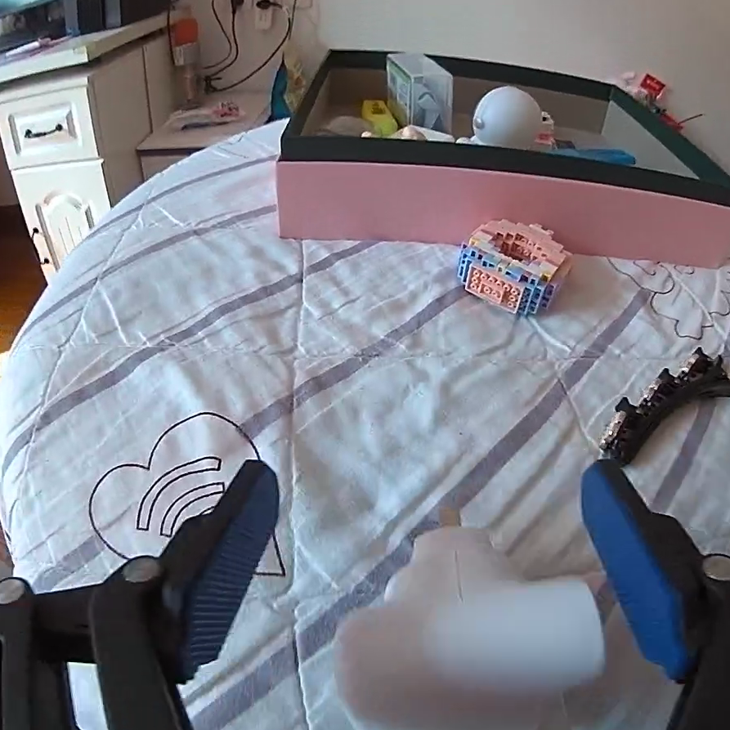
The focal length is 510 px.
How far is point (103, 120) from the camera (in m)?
0.848
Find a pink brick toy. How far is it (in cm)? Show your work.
Position in the image: (511, 266)
Edges: (467, 241), (559, 285)
Span in pixels = sqrt((559 - 467)^2 + (285 - 241)^2) = 102 px
Actual span: about 4.9 cm
Distance from the camera = focal length * actual span / span in pixels = 510 * 4.9 / 102 = 24.5 cm
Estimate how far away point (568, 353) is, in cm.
21.9
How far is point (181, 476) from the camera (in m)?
0.149
